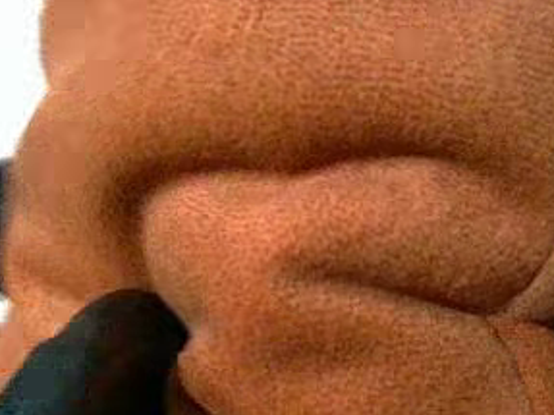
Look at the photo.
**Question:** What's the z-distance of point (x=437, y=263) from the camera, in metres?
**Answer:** Estimated at 0.074 metres.

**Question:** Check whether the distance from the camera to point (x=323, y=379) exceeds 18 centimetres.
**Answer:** no

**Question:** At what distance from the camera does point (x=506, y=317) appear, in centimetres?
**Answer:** It's 7.9 centimetres away.

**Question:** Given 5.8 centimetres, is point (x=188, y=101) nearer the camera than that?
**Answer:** no

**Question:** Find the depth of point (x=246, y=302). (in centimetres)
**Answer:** Point (x=246, y=302) sits about 7.8 centimetres away.

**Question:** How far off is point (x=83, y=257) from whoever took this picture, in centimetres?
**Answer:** It's about 9.9 centimetres away.

